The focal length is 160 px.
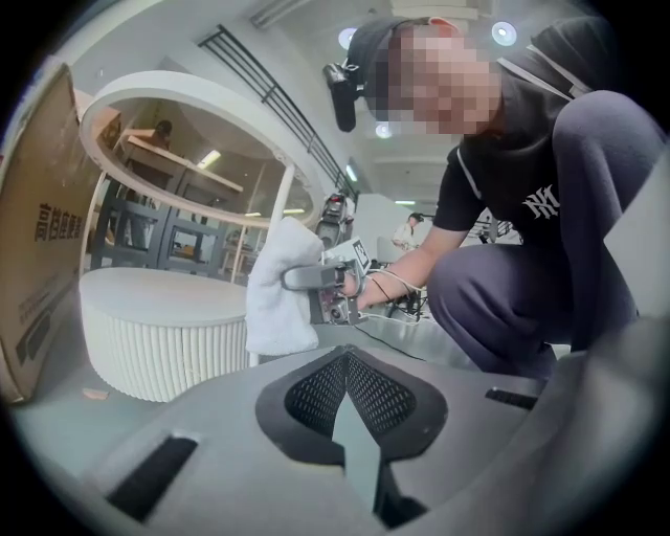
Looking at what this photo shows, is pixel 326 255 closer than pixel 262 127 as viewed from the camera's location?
No

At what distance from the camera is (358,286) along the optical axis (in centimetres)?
26.2

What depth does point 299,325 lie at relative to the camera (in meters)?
0.17

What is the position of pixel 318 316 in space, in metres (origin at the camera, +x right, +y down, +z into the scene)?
(-0.035, 0.088, 0.264)

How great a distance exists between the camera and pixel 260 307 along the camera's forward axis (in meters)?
0.15

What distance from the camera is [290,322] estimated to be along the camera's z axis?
16.2 centimetres

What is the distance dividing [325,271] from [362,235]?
554.9 centimetres

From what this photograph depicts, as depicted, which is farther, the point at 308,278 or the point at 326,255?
the point at 326,255

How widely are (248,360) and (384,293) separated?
1.027ft

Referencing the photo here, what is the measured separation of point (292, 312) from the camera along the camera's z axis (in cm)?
16.8

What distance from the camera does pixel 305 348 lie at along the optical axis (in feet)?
0.54

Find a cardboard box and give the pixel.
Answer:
[37, 242]

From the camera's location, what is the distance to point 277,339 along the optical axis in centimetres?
14.9

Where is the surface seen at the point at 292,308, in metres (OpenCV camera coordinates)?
(-0.052, 0.048, 0.170)

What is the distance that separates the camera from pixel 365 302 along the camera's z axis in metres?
0.32

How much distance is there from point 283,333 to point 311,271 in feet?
0.26

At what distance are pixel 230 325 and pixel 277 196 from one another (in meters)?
0.20
